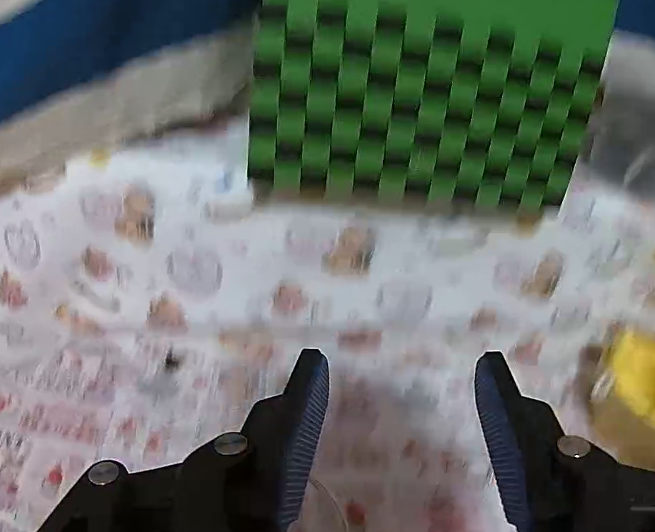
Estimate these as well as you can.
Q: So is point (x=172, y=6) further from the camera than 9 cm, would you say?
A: Yep.
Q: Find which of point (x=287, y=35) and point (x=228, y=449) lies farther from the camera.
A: Point (x=287, y=35).
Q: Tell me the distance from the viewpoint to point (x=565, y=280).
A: 27.1 cm.
